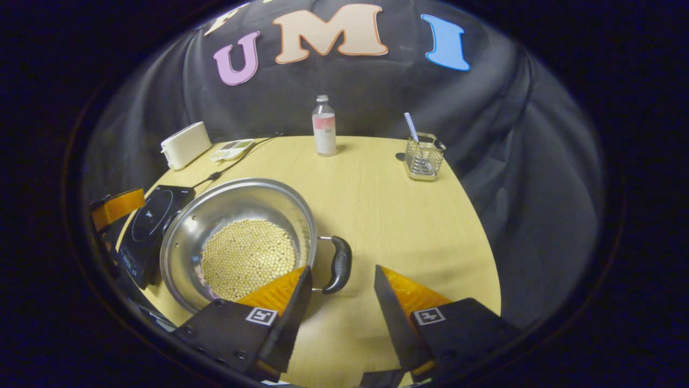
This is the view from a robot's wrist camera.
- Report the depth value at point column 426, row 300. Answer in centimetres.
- Approx. 8.4 cm.
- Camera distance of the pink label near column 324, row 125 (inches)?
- Approx. 16.7 in.
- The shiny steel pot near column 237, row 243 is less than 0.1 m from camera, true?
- No.
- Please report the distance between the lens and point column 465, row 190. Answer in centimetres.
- Approx. 72.2 cm.
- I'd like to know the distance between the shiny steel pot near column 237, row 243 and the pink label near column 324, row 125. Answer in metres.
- Approx. 0.380 m.
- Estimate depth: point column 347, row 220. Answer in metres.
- Approx. 0.320 m.
